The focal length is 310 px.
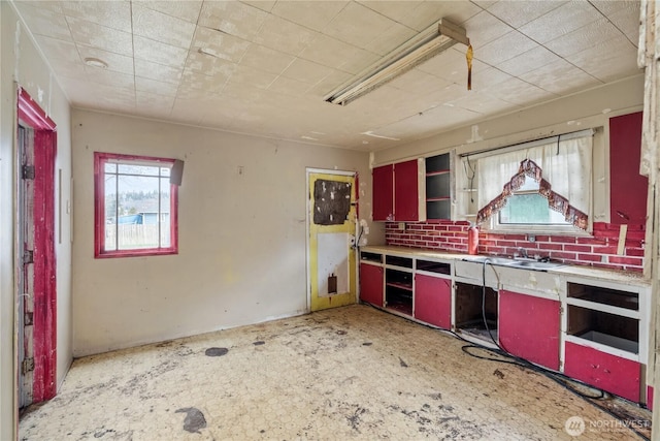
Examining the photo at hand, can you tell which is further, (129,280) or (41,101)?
(129,280)

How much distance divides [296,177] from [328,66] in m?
2.41

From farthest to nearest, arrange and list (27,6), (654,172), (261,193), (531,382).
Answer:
(261,193)
(531,382)
(27,6)
(654,172)

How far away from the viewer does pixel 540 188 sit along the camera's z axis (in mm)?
3295

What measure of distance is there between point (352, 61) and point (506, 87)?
1.51m

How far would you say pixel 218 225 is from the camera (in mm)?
4047

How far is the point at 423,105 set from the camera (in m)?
3.22

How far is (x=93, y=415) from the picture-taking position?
234 cm

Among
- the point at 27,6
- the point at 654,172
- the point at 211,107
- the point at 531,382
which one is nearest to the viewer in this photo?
the point at 654,172

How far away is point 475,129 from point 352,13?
2.63m

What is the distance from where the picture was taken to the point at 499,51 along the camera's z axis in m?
2.21

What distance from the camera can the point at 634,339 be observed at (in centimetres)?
278

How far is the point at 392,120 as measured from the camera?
3699 mm

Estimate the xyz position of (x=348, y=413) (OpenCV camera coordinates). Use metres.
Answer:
(0.13, 1.43, 2.33)

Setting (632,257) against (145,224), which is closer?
(632,257)

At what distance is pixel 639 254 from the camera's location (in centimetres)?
269

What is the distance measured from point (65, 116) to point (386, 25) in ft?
10.0

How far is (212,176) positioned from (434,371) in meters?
3.33

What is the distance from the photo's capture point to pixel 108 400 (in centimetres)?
253

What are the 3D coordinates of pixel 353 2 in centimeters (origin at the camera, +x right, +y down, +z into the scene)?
(13, -119, 171)

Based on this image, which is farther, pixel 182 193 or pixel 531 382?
pixel 182 193

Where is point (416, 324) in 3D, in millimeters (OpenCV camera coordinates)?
(1137, 1375, 4148)

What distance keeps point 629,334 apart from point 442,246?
2.15m
